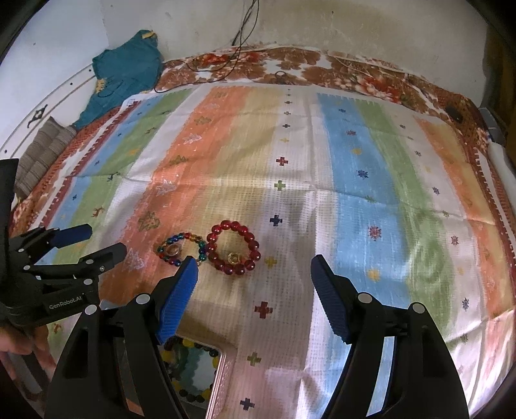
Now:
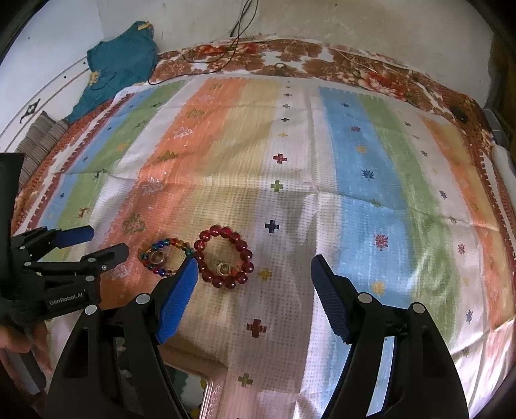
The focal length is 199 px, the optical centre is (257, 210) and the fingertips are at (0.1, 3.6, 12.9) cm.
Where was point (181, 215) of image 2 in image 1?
[193, 212]
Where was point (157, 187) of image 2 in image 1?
[171, 188]
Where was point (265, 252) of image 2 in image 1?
[270, 242]
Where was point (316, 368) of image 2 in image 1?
[319, 346]
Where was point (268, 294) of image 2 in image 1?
[274, 279]
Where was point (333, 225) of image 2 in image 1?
[330, 218]
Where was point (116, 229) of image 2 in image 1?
[132, 226]
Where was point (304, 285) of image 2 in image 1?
[306, 269]
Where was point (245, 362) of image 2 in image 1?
[253, 342]
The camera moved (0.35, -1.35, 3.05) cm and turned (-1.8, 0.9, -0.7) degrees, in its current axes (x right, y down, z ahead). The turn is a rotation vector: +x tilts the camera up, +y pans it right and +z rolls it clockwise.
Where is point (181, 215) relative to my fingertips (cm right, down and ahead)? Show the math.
Same point in image 1: (193, 212)
Lens distortion: small
Without the rotation = (193, 212) rotated by (1.8, -0.9, 0.7) degrees = (190, 205)
Shift in y = 205 − 215 = -10 px
Pixels from centre = 205 − 210 = -5 px
Depth = (focal length × move down − pixels from centre × move ahead) / shift = (199 × (-1.35) − (-5) × 3.05) / (-10) = (-268.65 − (-15.25)) / (-10) = -253.4 / (-10) = 25.3 cm
Right of the camera ≈ -10.3 cm
Down from the camera ≈ 0.6 cm
Offset = (right, down, depth) − fingertips = (-10.3, 0.6, 25.3) − (0.1, 3.6, 12.9) = (-10.4, -3.0, 12.4) cm
Between the fingers? no
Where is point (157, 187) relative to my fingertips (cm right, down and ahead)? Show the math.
Same point in image 1: (171, 188)
Lens distortion: too large to triangulate
Depth ≈ 27.5 cm
Right of the camera ≈ -15.2 cm
Down from the camera ≈ -3.6 cm
Offset = (right, down, depth) − fingertips = (-15.2, -3.6, 27.5) − (0.1, 3.6, 12.9) = (-15.3, -7.2, 14.6) cm
Between the fingers? no
